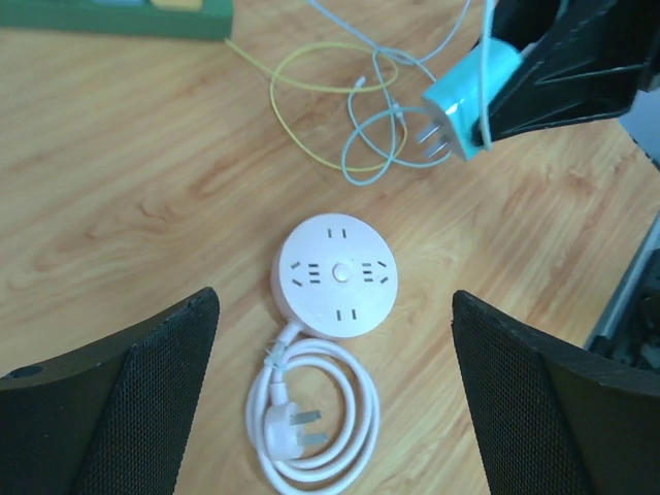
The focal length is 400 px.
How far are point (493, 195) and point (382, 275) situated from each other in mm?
195

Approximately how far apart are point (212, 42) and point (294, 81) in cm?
8.1

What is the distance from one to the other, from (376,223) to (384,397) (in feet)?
0.502

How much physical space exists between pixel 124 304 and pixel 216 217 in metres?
0.093

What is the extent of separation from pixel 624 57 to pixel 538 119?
44 mm

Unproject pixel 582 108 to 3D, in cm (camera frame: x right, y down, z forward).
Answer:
(12.3, -7.1, 20.0)

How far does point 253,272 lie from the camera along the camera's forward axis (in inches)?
12.58

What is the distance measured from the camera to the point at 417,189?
0.405 m

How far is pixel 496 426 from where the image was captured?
109mm

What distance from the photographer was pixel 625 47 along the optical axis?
185 mm

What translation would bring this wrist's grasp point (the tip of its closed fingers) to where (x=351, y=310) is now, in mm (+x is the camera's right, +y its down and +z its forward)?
(12, 26, 160)

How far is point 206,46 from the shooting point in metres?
0.365

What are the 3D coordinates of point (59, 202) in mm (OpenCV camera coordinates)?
(-198, -34, 283)

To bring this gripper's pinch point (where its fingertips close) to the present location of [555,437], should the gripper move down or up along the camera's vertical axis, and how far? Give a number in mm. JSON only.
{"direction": "down", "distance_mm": 17}

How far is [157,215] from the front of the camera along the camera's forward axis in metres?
0.306

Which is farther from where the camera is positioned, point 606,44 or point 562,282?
point 562,282

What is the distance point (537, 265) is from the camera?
0.435 m

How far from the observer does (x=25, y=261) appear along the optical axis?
0.265 metres

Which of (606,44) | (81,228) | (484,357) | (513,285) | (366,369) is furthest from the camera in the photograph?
(513,285)

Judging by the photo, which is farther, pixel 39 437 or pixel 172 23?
pixel 172 23

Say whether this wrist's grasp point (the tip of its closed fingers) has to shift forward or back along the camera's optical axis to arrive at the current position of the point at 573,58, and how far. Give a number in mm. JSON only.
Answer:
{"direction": "forward", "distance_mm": 33}

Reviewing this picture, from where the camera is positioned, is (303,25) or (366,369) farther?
(303,25)

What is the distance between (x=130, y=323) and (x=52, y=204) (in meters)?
0.101

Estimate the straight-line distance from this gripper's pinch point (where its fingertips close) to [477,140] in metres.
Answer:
0.113

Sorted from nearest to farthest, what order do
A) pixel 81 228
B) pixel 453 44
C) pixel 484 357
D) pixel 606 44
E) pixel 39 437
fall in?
1. pixel 39 437
2. pixel 484 357
3. pixel 606 44
4. pixel 81 228
5. pixel 453 44

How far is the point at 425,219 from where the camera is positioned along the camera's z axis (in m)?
0.397

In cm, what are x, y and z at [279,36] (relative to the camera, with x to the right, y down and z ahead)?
(-5.7, -21.4, 39.9)
